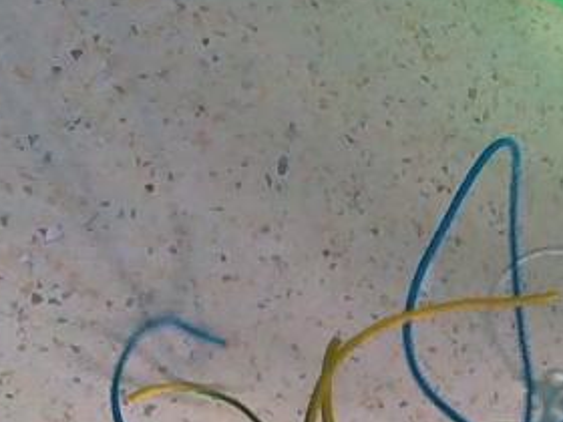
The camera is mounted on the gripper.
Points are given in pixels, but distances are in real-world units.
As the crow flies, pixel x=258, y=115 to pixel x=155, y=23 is 1.5 in.
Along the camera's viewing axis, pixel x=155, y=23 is 8.6 in out.
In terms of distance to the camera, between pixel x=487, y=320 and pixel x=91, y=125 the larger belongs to pixel x=487, y=320.
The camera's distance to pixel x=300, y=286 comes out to 9.1 in.
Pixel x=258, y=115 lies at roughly 9.1 in from the camera.
